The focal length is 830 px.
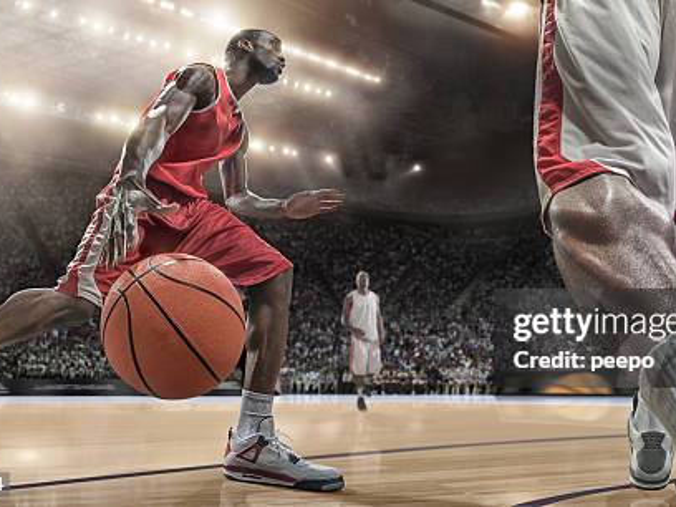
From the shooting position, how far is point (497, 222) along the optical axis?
14.4 m

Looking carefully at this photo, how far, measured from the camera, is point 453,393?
11890mm

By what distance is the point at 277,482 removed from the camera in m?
2.05

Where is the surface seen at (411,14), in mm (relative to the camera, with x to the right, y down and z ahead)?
(958, -3105, 10700)

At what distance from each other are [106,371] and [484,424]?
7.09 metres

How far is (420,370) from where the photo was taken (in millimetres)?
12705

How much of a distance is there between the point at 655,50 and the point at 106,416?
16.0ft

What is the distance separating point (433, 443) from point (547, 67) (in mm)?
2440

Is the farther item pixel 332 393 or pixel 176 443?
pixel 332 393

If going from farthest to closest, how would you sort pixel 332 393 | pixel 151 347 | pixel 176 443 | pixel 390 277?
pixel 390 277 → pixel 332 393 → pixel 176 443 → pixel 151 347

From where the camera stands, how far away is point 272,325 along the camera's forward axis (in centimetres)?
231

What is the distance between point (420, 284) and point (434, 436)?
10851mm

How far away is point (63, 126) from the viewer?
12.1 metres

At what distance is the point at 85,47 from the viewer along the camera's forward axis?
37.1 ft

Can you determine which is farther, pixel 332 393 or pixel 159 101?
pixel 332 393

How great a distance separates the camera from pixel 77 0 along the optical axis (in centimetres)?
1065

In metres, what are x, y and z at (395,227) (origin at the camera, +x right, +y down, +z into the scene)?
(1.03, -0.46, 14.80)

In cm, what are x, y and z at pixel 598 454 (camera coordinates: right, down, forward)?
(88, 68, 273)

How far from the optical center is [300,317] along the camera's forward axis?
1329cm

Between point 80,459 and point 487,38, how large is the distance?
9823mm

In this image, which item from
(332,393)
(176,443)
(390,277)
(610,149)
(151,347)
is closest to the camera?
(610,149)

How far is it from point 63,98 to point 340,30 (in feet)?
13.3

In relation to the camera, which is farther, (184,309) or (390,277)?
(390,277)
